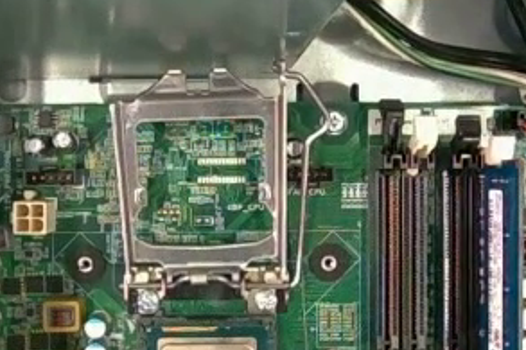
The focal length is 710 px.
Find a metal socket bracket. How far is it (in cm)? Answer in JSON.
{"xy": [257, 262], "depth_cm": 21.8}
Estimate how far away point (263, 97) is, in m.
0.20
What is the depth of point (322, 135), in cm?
22.1
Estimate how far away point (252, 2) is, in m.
0.12
